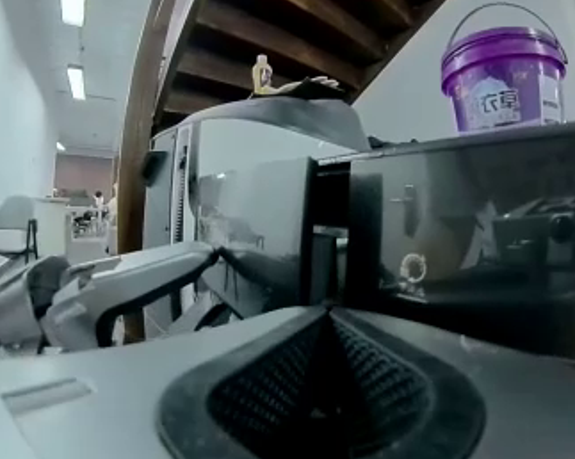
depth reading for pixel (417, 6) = 121.0 cm
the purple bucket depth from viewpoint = 19.6 cm
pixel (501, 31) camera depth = 18.3 cm
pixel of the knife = can't see any knife
